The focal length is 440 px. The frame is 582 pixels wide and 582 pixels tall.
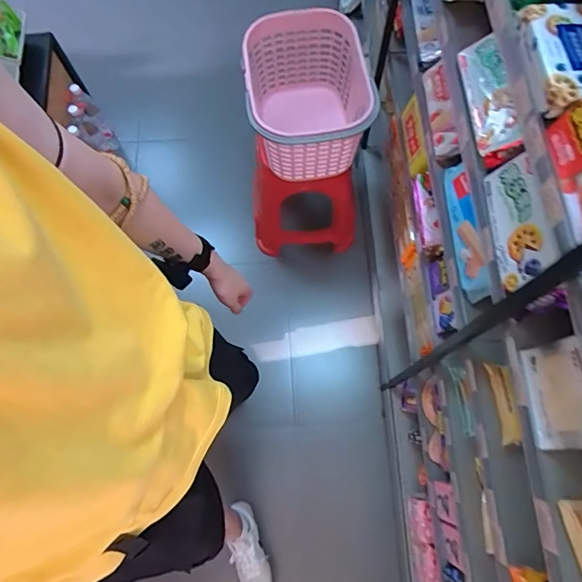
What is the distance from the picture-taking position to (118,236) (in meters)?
0.397

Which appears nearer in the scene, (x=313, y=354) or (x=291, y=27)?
(x=291, y=27)

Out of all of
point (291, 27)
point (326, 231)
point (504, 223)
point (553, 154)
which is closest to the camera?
point (553, 154)

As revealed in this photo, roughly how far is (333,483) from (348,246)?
0.871 m

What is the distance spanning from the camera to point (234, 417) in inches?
64.46

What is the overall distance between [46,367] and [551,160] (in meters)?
0.580

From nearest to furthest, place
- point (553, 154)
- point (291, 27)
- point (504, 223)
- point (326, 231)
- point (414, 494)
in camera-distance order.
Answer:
1. point (553, 154)
2. point (504, 223)
3. point (291, 27)
4. point (414, 494)
5. point (326, 231)

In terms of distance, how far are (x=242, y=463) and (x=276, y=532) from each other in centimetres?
27.1

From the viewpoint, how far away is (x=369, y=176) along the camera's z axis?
163.0 centimetres

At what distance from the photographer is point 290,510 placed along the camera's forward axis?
1.624 m

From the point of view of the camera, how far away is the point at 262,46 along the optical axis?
1.195m

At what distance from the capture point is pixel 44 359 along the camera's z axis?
0.990ft

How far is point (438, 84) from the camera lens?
3.169ft

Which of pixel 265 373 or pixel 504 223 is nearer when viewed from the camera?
pixel 504 223

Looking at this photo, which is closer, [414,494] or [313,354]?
[414,494]

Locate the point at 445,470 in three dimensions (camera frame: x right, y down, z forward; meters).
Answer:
(0.372, 0.433, 1.072)

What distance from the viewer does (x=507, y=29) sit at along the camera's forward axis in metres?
0.635

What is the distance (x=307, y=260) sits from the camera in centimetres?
180.5

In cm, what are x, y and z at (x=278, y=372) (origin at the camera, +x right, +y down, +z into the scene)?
(-4.5, 29.9, 162.8)

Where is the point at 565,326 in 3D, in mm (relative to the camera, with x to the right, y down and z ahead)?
(371, 48, 601)

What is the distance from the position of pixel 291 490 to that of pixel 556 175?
143.9 cm

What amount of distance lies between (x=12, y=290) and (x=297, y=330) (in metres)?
1.420

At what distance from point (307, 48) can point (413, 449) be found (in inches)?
47.09
